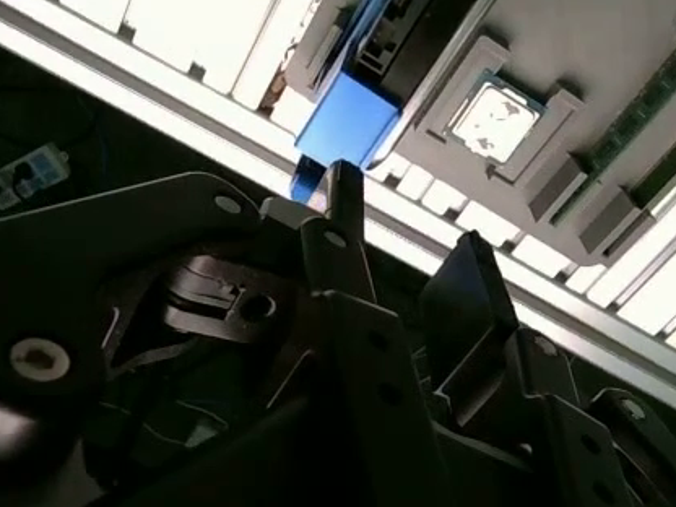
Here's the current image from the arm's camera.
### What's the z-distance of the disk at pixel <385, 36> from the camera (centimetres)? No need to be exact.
~17 centimetres.

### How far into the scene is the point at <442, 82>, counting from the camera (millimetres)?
~320 millimetres.

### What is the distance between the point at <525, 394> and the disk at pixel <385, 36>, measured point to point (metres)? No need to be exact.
~0.11 metres.

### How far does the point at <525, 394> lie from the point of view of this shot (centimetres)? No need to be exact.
~11 centimetres.

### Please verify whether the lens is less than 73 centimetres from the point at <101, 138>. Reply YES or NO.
NO.

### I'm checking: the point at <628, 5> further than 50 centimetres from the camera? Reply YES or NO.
NO.

